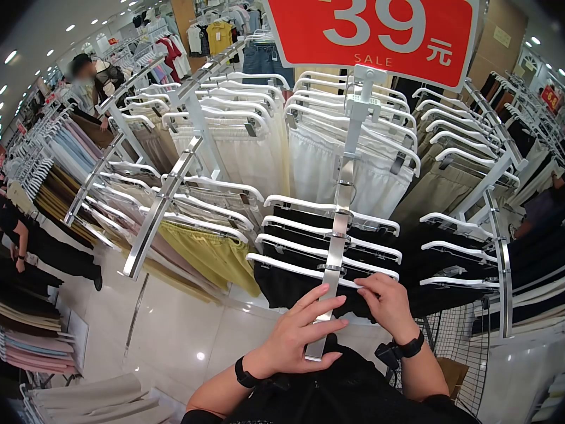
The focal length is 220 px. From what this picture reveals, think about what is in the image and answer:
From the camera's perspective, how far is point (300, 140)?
56.7 cm

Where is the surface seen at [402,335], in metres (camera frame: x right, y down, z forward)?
(0.226, 0.232, 0.314)

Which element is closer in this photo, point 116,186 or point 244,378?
point 244,378

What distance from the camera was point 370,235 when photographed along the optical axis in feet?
1.83

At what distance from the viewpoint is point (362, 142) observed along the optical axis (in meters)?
0.52

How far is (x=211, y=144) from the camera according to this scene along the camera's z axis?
584mm

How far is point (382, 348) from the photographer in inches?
13.02

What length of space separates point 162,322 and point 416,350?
65.12 inches

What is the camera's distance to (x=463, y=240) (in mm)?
520

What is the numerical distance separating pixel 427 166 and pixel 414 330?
465 mm

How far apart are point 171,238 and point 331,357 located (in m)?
0.68

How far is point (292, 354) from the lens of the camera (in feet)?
0.89

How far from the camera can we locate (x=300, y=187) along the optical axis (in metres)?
0.72

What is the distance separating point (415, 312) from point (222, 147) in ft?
3.25

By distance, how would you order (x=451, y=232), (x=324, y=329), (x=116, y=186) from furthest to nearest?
(x=116, y=186) → (x=451, y=232) → (x=324, y=329)

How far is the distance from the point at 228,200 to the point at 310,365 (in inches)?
19.79

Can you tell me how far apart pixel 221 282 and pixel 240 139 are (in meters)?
1.03

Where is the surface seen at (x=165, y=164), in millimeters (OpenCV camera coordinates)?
(-460, -186, 750)

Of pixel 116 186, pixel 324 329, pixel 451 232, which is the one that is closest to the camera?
pixel 324 329

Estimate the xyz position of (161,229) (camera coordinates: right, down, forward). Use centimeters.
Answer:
(-39.3, 5.4, 62.5)

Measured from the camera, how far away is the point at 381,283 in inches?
14.61

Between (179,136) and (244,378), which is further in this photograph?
(179,136)
